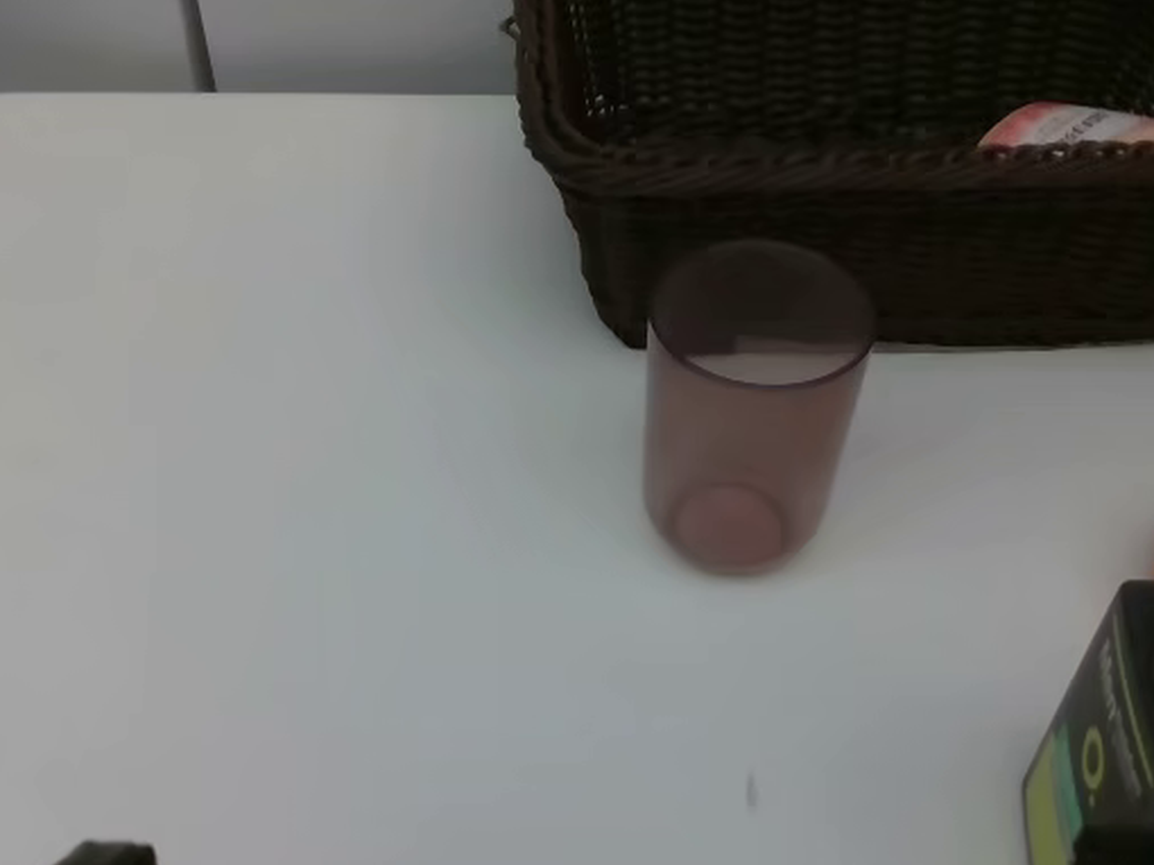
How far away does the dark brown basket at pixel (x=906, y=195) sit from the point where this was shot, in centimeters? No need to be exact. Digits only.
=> 47
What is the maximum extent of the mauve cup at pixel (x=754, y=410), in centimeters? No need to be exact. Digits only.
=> 11
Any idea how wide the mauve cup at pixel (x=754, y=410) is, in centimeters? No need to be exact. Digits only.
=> 6
